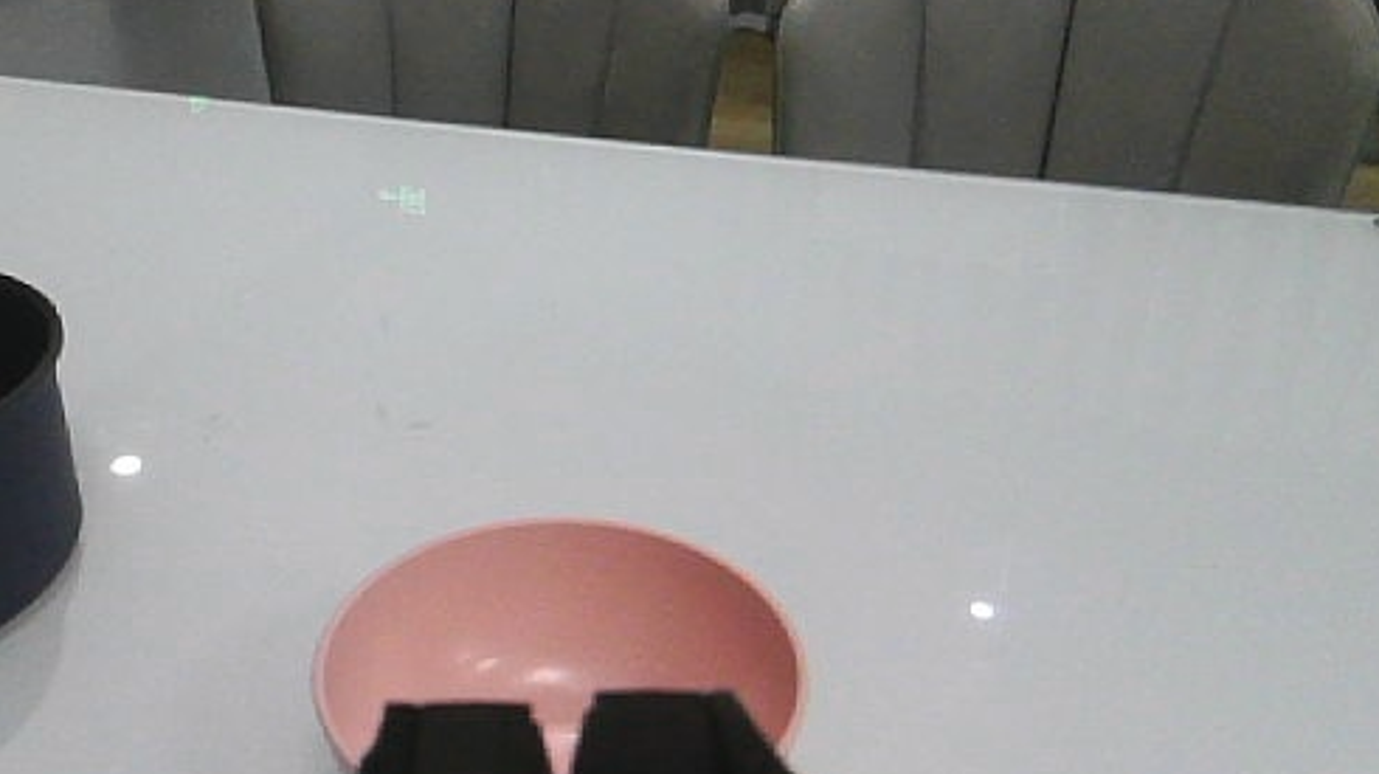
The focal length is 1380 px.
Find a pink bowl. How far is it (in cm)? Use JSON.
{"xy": [522, 612], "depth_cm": 43.3}
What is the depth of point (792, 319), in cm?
69.4
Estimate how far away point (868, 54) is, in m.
1.214
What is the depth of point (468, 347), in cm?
66.9
